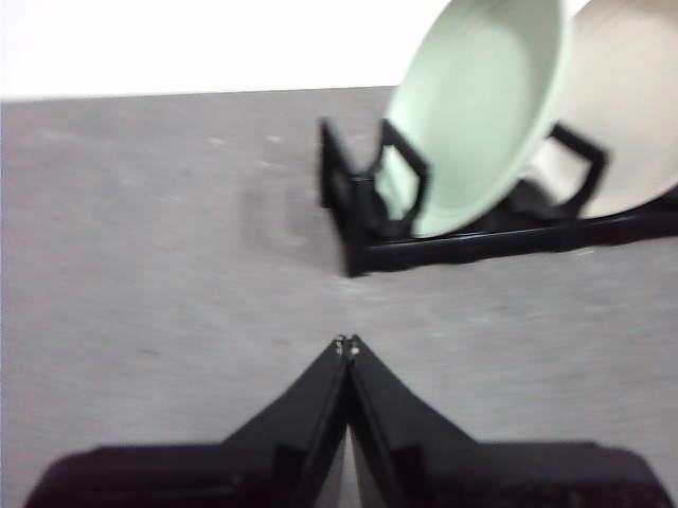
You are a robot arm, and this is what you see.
(1) Need the left-right offset of the rack at [424, 243] wrt the fingertips.
A. 5.6 cm to the left B. 5.6 cm to the right
Solution: B.
(2) Measured only along the gripper's pointing direction, how far away from the fingertips is the rack at [424, 243]?
A. 31.3 cm B. 21.4 cm C. 45.8 cm D. 67.1 cm
Solution: B.
